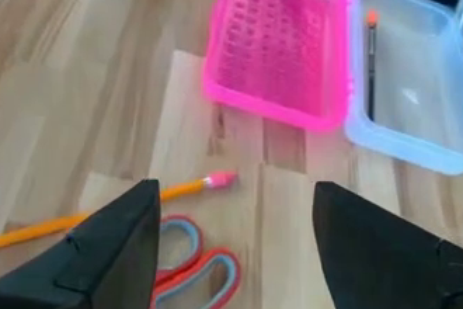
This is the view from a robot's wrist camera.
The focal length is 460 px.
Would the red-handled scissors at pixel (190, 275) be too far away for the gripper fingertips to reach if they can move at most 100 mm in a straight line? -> Yep
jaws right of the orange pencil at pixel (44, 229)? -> Yep
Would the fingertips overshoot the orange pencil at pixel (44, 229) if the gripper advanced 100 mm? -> Nope
